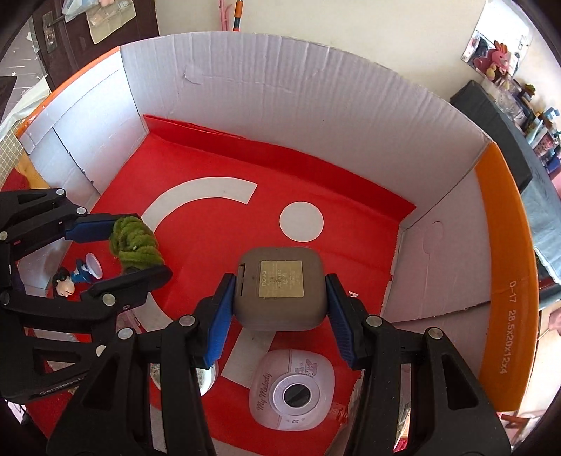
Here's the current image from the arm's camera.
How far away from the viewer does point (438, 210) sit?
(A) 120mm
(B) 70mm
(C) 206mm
A
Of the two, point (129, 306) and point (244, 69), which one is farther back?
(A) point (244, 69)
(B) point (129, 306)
A
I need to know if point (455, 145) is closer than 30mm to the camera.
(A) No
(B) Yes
A
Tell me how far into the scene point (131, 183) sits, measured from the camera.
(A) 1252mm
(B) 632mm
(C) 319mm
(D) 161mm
D
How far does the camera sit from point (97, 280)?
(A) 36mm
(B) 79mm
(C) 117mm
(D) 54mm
C
